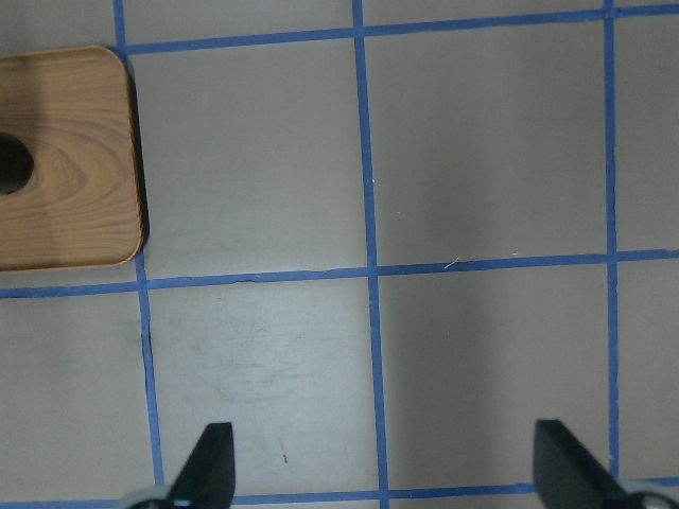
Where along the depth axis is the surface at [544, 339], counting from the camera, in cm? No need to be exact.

50 cm

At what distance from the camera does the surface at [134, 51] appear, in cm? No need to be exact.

50 cm

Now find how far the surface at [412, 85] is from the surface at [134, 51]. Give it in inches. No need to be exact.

11 in

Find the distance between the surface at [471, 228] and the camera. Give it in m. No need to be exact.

0.49 m

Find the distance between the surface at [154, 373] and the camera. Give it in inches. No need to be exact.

20 in

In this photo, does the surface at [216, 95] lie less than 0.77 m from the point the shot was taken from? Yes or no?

yes

